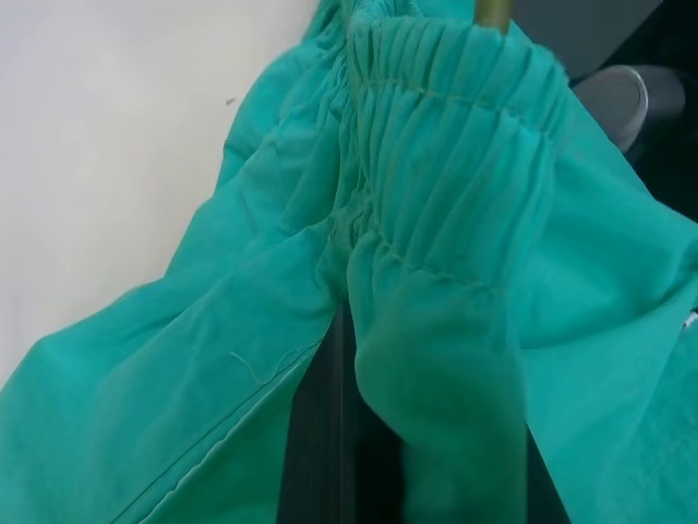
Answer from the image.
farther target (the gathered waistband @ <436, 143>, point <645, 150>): point <645, 150>
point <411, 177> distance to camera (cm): 6.3
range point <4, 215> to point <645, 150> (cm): 46.5
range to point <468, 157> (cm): 5.9
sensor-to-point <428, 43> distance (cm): 6.1
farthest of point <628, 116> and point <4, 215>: point <628, 116>
